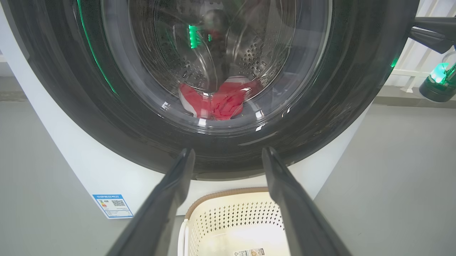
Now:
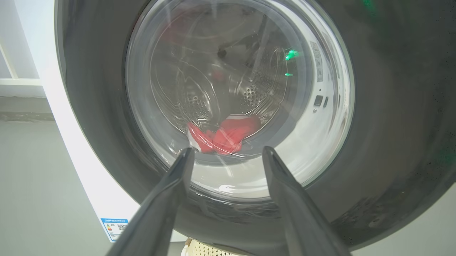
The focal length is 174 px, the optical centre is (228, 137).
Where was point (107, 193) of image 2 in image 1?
[94, 169]
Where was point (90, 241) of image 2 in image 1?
[89, 219]
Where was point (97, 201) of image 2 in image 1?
[85, 178]
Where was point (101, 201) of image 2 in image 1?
[89, 178]
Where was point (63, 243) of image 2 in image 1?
[62, 222]
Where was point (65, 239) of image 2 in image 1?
[64, 218]
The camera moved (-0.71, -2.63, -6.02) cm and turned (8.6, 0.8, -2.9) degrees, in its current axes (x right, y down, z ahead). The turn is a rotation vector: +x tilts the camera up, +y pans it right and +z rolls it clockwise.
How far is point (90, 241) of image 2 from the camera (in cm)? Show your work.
Same point in image 1: (89, 219)
Lens distortion: too large to triangulate
Depth: about 51.8 cm
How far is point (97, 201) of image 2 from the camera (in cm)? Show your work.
Same point in image 1: (85, 178)
Lens distortion: small
Corrected for the turn = (85, 178) rotated by (-8.6, -0.8, 2.9) degrees = (71, 200)
Shift in x = 71 - 97 = -26 px
Pixels from centre = 71 - 228 = -157 px
Depth = (focal length * move right - pixels from centre * move ahead) / shift = (174 * (-0.71) - (-157) * (-6.02)) / (-26) = (-123.54 - 945.14) / (-26) = -1068.68 / (-26) = 41.1 cm
